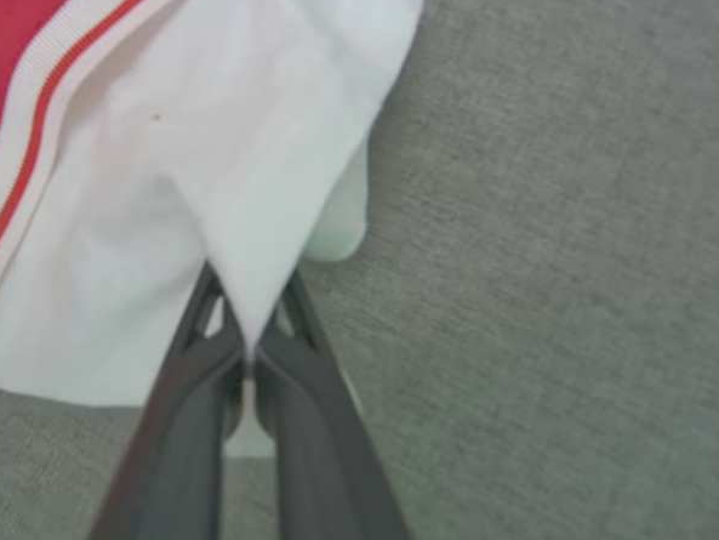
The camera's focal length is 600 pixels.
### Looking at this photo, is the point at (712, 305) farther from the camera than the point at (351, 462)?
Yes.

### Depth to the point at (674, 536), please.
0.144 m.

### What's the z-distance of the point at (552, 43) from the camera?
0.157 m.

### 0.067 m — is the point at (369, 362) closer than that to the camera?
No.

